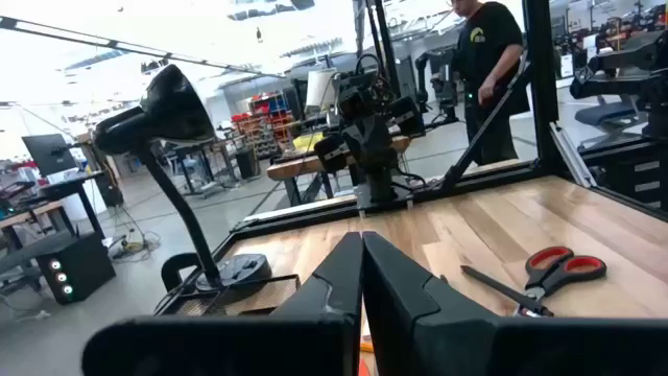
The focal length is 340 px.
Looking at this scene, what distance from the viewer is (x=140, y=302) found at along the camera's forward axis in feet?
8.77

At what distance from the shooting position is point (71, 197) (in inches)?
146.29

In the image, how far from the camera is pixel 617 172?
69.6 cm

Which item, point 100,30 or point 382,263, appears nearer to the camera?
point 382,263

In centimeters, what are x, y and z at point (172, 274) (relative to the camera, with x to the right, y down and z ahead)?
(-32.3, 16.4, 66.4)

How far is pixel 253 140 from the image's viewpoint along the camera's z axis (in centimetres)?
524.3

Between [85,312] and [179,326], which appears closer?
[179,326]

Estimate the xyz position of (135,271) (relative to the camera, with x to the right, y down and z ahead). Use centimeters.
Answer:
(-202.4, 80.5, 337.8)

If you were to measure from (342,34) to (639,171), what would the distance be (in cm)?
466.3

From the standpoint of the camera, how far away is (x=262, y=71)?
491.2 centimetres

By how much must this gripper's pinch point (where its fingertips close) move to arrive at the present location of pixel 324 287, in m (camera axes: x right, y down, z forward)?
(-0.013, 0.000, -0.042)

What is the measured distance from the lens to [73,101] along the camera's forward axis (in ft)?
13.91

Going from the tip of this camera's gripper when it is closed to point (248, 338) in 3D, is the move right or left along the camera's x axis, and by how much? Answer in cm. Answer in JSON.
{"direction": "left", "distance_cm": 1.9}

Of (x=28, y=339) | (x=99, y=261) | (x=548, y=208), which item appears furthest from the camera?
(x=99, y=261)

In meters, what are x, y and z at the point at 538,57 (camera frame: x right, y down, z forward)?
(0.393, -0.259, 0.651)

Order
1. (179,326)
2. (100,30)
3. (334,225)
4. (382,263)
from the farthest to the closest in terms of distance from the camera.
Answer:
1. (100,30)
2. (334,225)
3. (382,263)
4. (179,326)

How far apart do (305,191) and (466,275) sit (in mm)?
1678

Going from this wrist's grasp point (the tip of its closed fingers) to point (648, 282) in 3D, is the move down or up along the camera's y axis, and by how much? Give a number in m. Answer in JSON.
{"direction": "down", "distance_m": 0.077}

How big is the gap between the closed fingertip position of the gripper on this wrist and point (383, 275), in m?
0.03

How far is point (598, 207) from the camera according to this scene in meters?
0.53

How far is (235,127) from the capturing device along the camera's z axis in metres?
5.18

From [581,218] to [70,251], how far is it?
378.2 centimetres

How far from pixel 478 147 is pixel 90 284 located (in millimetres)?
3699

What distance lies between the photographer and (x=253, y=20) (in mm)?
4729

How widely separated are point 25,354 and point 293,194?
2276 mm

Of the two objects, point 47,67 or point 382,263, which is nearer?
point 382,263

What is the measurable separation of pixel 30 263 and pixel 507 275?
13.806ft
